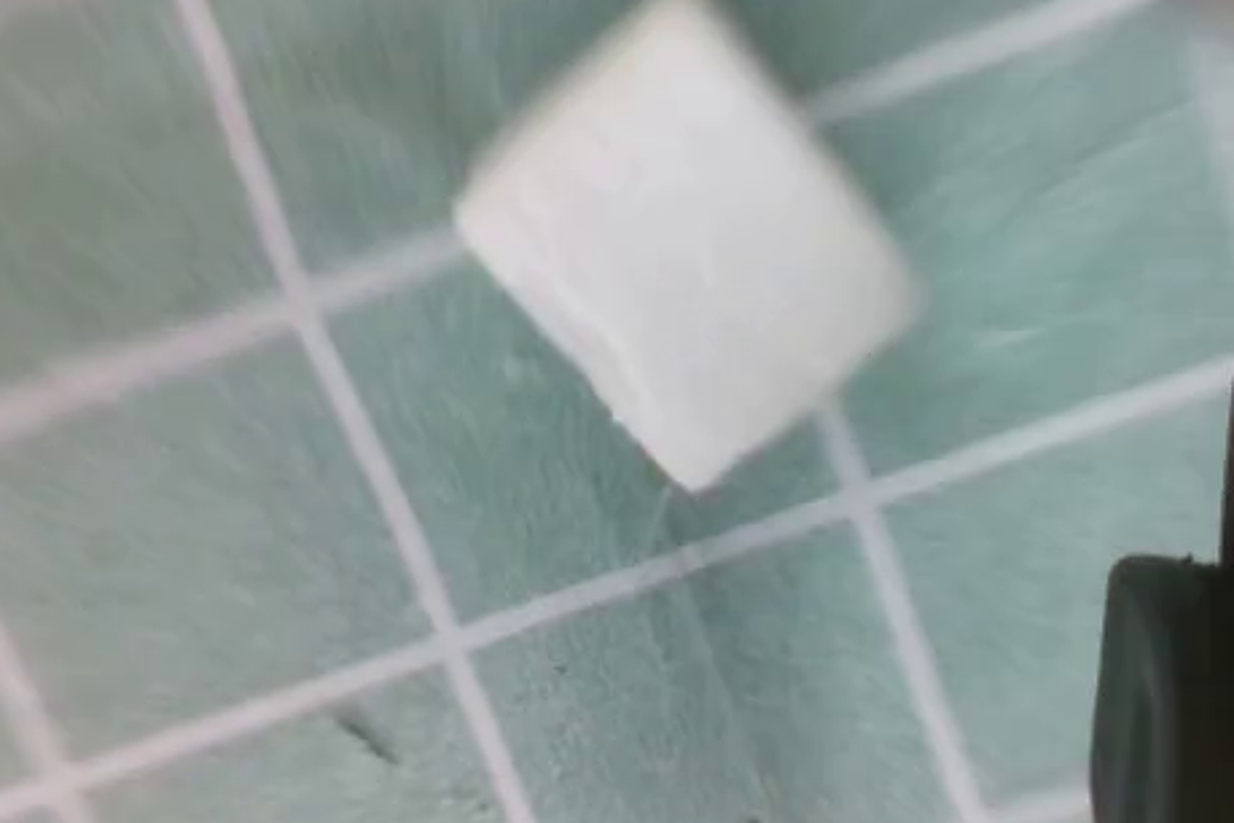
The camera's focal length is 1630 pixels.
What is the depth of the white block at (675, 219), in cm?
13.7
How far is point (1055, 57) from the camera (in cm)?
16.8
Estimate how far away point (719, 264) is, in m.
0.137
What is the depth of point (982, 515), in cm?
17.8
